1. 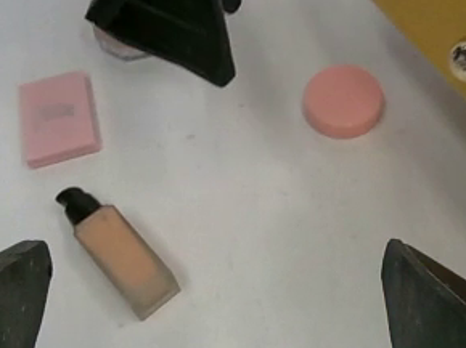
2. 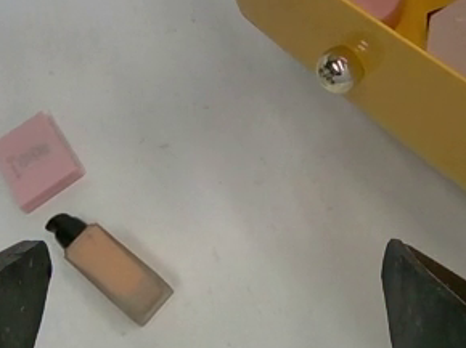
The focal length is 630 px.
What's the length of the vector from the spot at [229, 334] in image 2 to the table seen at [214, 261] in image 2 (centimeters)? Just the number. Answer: 5.1
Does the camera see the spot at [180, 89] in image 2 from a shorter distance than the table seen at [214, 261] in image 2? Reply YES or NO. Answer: NO
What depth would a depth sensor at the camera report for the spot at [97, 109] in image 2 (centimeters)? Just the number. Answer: 51.6
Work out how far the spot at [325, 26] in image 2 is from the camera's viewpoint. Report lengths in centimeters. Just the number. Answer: 30.7
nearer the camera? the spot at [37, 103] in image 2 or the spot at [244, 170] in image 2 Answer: spot at [244, 170] in image 2
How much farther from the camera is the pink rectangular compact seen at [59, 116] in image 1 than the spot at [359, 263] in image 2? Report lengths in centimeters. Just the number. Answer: 7.4
